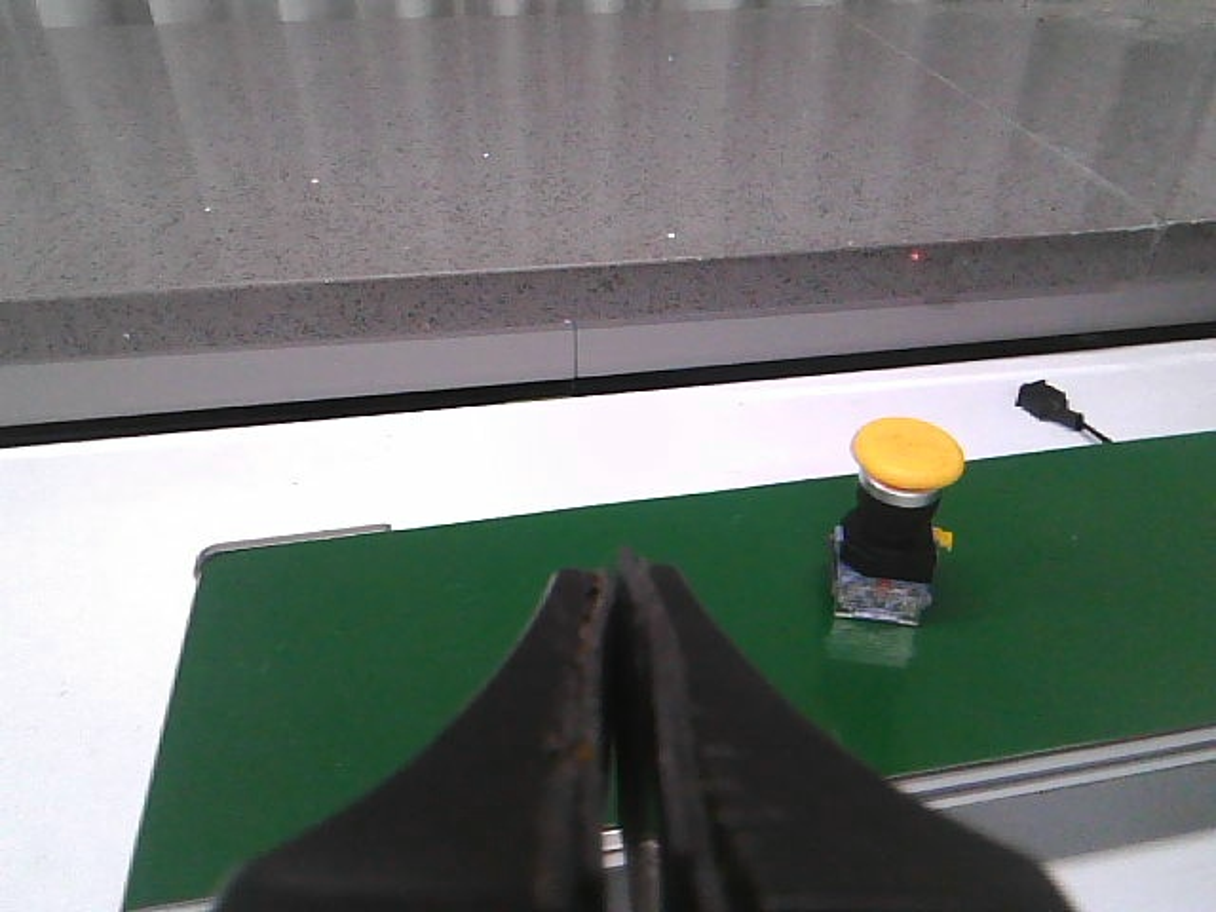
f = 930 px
will need to grip the yellow button at (905,455), how wide is it
[a] 2 cm
[b] 4 cm
[c] 1 cm
[d] 7 cm
[b] 4 cm
